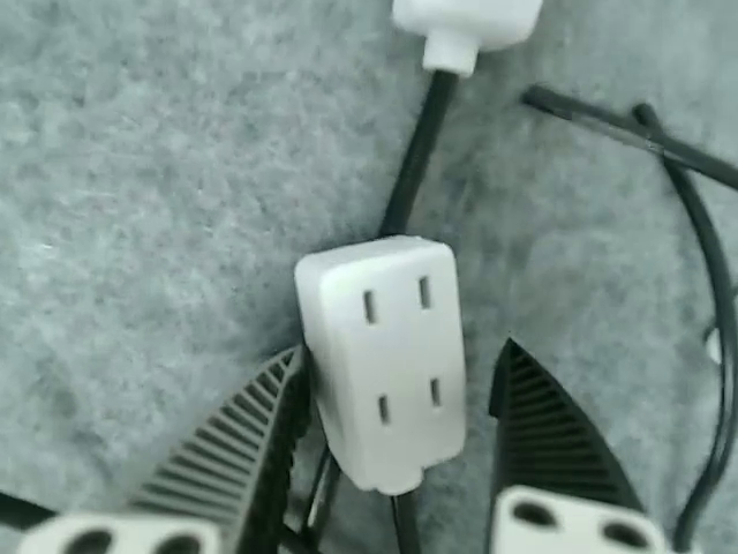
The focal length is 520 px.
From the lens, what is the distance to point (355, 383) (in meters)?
0.119

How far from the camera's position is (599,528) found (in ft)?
0.240

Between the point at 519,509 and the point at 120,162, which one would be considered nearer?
the point at 519,509

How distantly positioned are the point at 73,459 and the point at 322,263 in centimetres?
8.9

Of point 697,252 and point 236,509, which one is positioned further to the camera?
point 697,252

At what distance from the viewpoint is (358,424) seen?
4.74 inches

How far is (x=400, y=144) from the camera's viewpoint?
138 millimetres

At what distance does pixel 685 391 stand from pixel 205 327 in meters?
0.153

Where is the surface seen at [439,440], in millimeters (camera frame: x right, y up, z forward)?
(20, -41, 128)

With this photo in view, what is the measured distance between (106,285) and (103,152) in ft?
0.109

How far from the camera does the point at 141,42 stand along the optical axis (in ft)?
0.404

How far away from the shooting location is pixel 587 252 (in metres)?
0.156

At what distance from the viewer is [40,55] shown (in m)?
0.121

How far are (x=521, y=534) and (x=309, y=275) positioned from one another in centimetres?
7.0

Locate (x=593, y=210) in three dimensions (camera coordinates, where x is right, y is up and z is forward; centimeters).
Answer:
(6.8, 1.8, 15.2)

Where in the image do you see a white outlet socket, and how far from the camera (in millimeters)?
(386,359), 120 millimeters

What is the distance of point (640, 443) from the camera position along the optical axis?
0.175 meters
